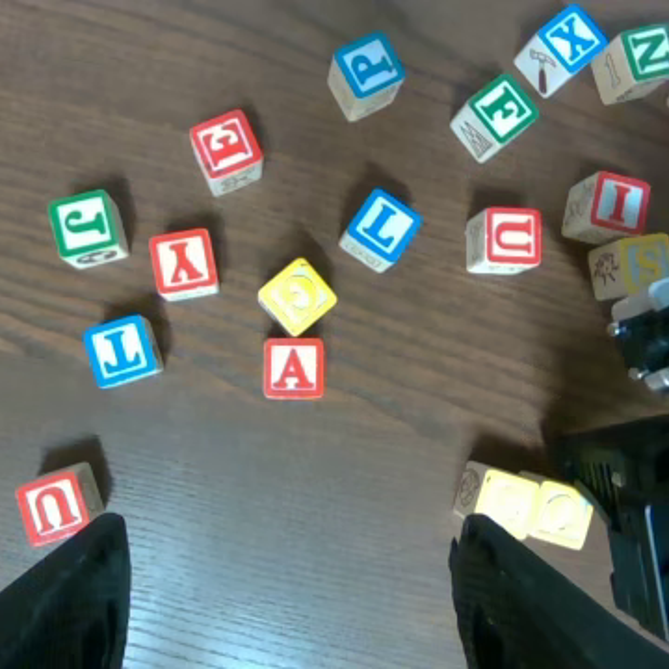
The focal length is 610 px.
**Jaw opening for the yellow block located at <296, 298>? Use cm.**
3.1 centimeters

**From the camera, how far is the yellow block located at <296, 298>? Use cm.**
30.9 centimeters

